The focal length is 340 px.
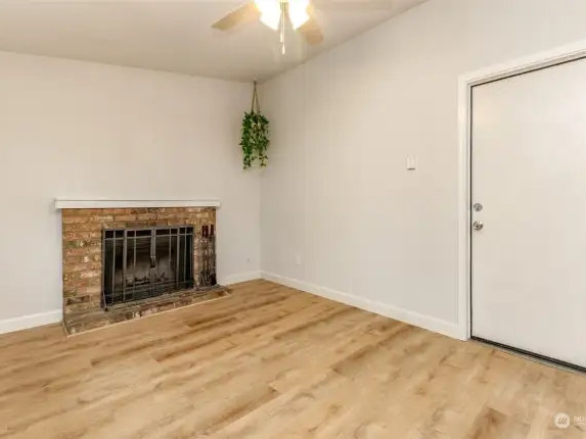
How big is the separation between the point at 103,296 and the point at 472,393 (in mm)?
3387

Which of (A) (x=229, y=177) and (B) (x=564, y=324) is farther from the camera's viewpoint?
(A) (x=229, y=177)

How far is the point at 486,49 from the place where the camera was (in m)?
2.43

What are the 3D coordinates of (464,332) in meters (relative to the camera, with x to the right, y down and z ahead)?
(1.32, 0.87, 2.62)

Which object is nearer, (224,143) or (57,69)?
(57,69)

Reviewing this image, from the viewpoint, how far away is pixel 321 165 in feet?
12.4

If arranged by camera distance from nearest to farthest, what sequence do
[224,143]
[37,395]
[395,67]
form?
[37,395]
[395,67]
[224,143]

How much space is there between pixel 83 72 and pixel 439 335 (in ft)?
13.6

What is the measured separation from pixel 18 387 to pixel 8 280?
1.50 metres

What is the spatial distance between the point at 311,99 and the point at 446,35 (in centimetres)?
158

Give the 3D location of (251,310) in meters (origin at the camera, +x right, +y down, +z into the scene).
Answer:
(-0.42, 0.92, 3.47)

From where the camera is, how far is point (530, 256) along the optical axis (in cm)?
231

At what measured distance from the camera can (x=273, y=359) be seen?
2.43 m

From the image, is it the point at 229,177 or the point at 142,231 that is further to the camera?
the point at 229,177

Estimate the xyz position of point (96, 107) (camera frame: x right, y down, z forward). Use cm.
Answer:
(-202, -115, 362)

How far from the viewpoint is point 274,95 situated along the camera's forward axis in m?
4.42

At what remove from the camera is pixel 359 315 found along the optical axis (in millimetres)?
3220

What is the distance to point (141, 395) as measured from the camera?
2.03m

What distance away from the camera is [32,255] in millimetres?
3345

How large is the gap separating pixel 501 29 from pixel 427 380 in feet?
7.88

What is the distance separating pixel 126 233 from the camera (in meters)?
3.73

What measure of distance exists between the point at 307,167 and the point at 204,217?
138cm

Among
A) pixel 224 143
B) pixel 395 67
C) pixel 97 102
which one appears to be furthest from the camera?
pixel 224 143
